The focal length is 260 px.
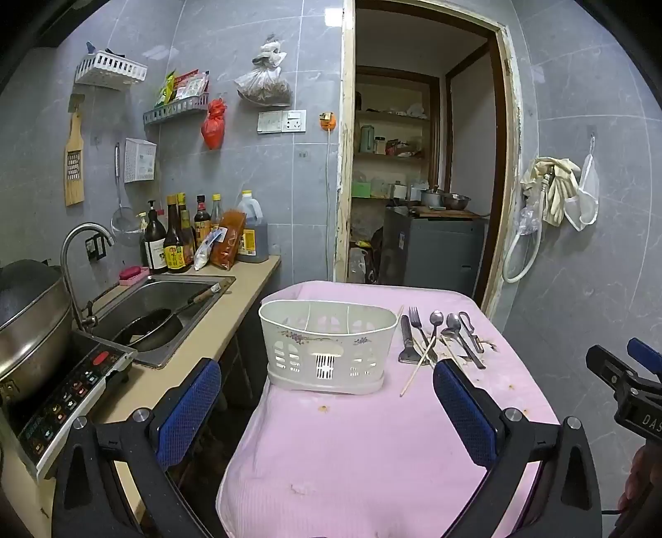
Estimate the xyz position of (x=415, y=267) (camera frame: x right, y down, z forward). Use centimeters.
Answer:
(48.1, -11.6, 133.1)

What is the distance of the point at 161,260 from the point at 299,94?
0.754 m

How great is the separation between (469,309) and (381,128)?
6.323ft

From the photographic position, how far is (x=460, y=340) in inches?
19.52

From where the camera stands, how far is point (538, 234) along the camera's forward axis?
717 mm

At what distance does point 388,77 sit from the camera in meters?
1.576

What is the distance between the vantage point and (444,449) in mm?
262

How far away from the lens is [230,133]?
30.07 inches

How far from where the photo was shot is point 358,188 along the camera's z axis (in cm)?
191.4

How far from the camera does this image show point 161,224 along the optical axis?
734 mm

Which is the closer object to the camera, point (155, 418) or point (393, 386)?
point (155, 418)

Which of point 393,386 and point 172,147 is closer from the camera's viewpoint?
point 393,386

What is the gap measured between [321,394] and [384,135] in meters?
2.200

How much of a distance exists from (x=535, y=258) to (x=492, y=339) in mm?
652

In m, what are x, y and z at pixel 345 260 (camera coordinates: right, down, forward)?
(0.072, -0.109, 0.977)

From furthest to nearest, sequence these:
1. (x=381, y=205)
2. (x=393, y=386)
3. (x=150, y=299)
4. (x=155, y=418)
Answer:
(x=381, y=205)
(x=150, y=299)
(x=393, y=386)
(x=155, y=418)

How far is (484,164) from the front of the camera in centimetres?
118.8

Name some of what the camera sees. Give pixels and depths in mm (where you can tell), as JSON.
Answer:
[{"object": "utensils", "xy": [436, 318], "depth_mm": 566}, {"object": "pink-covered table", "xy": [352, 447], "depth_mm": 278}, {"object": "counter", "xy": [232, 306], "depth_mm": 589}, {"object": "induction hob", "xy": [66, 393]}, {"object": "sink", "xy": [166, 302]}, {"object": "white plastic utensil caddy", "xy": [327, 348], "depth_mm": 327}]
